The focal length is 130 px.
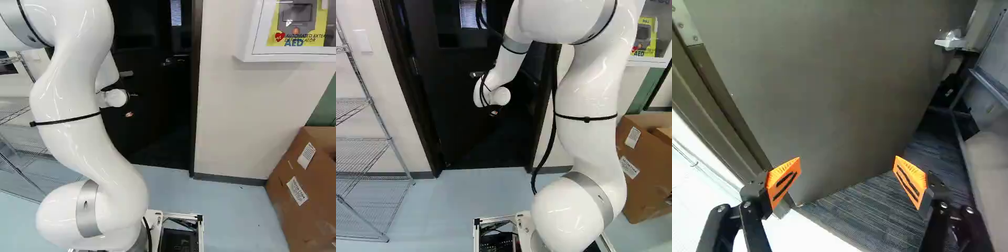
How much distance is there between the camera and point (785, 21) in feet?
0.966

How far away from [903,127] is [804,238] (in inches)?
38.38

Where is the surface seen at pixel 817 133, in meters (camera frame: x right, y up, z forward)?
(-0.121, -0.011, 0.558)

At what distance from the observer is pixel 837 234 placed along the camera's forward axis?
2.722 feet

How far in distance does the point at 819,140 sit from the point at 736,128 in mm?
310

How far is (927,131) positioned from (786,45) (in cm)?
178.8

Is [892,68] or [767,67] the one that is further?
[892,68]

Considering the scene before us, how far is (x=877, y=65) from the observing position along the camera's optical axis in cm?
46.9

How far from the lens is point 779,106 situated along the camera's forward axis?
16.49 inches

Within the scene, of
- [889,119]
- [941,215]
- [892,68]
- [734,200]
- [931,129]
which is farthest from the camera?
[931,129]

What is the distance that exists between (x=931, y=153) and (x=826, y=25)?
4.923ft

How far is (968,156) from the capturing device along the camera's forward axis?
121.6cm

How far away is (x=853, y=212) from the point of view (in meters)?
0.924

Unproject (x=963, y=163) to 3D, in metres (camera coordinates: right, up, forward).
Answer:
(1.221, -0.329, 1.246)

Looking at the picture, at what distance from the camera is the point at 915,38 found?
462 mm

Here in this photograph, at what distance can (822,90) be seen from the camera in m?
0.443

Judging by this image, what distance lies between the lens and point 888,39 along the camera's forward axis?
42.4cm

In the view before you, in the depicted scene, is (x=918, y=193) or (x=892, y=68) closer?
(x=918, y=193)

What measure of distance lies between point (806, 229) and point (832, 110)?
33.57 inches

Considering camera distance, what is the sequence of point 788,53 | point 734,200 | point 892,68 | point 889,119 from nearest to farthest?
point 788,53, point 892,68, point 889,119, point 734,200

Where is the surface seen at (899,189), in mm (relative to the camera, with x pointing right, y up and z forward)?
(467, -494, 1049)

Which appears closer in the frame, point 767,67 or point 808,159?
point 767,67

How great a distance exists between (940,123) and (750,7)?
7.062ft
